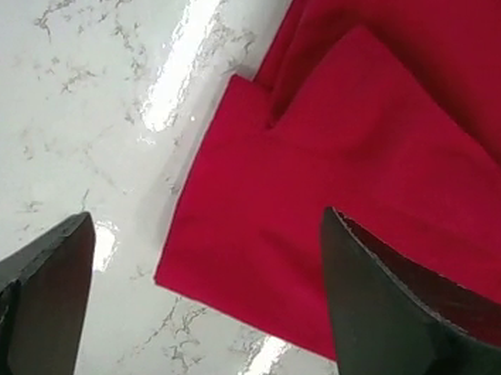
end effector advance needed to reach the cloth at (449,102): 7.1 cm
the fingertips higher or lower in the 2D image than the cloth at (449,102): lower
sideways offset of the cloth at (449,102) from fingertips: right: 9.4 cm
